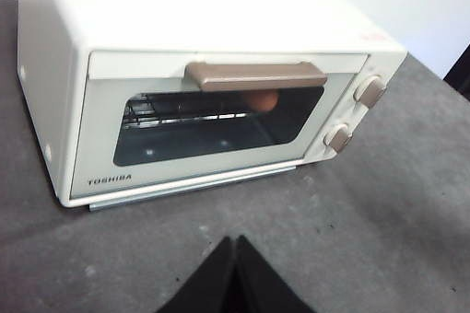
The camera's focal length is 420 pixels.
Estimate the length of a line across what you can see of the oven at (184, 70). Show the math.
Real size ≈ 42.5 cm
Edge pixels: (17, 65), (392, 77)
Apparent size = √((392 − 17)² + (77 − 65)²) = 375 px
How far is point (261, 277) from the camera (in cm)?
9.2
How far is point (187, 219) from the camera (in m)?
0.457
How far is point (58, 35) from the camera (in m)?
0.312
